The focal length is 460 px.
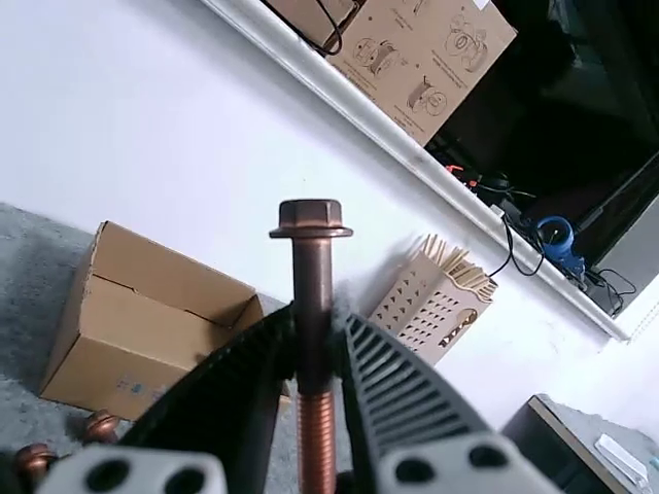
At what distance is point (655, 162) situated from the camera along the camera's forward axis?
128.3 cm

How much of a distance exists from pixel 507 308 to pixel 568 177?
64.0cm

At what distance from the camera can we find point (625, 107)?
1.301 metres

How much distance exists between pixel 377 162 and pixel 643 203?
45.13 inches

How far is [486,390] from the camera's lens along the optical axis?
1009mm

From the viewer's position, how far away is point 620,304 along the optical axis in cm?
123.9

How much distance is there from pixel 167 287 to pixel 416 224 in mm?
383

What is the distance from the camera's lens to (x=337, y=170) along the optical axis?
56.2 cm

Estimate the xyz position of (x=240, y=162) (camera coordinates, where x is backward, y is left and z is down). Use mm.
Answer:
(-495, 95, -91)

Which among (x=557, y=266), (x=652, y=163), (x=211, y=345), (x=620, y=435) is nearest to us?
(x=211, y=345)

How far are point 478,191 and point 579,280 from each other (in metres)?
0.400

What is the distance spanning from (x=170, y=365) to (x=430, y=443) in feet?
0.736

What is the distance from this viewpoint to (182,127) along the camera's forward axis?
448 millimetres

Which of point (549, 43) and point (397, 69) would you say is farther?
point (549, 43)

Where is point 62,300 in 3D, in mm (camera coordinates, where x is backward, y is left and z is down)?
(-338, 194, 38)

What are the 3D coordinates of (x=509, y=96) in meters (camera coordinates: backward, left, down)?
(-1.101, -0.422, -0.356)

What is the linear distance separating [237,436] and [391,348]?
42 mm

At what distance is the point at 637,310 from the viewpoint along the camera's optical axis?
1245 millimetres

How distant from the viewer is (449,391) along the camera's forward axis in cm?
9.6

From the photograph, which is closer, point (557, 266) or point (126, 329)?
point (126, 329)

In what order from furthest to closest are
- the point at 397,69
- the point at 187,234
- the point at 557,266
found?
the point at 557,266, the point at 397,69, the point at 187,234

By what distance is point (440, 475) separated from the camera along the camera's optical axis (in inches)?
2.89

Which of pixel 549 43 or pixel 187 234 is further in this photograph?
pixel 549 43
